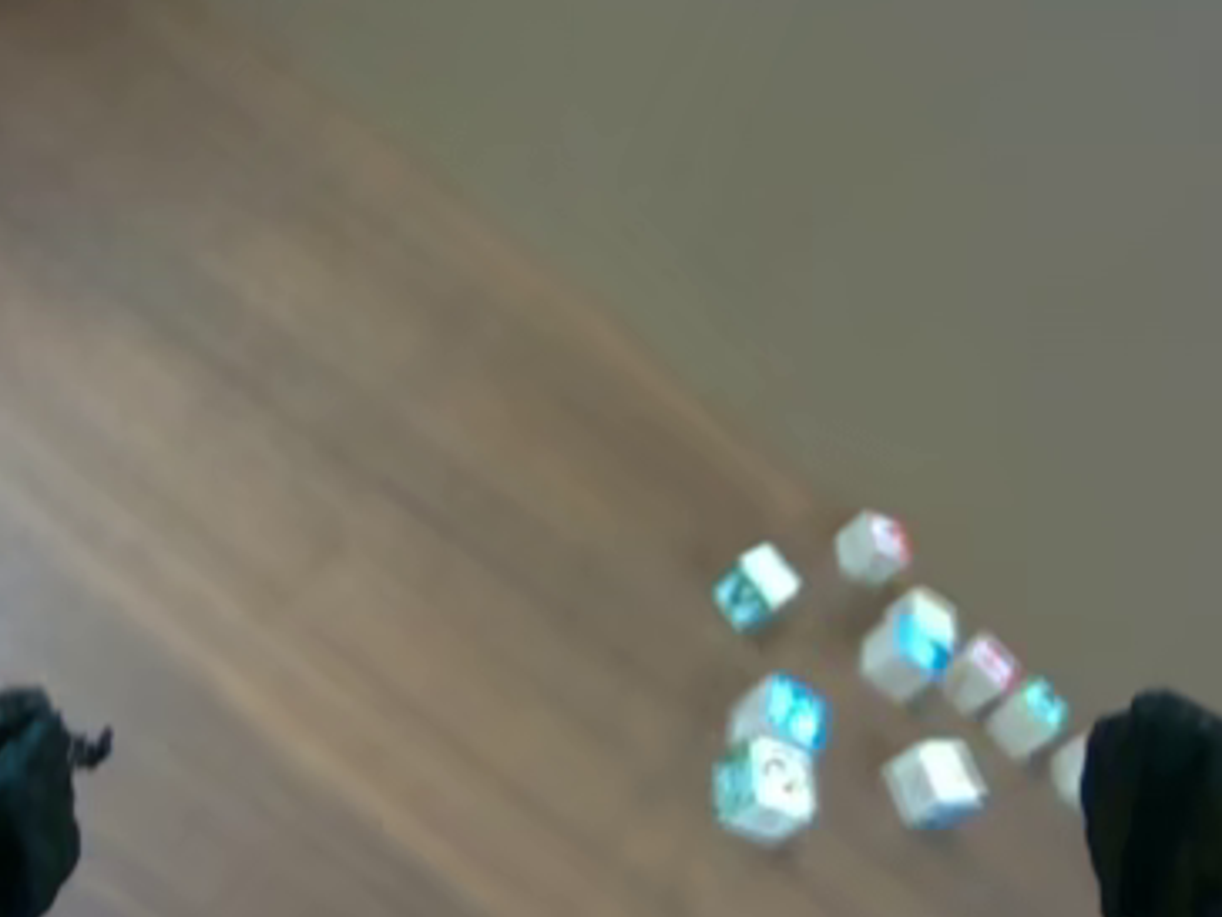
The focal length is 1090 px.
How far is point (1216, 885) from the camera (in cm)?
8.1
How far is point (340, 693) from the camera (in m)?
0.421
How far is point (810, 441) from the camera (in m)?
0.704
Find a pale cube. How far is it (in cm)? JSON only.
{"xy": [938, 784], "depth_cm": 54.1}
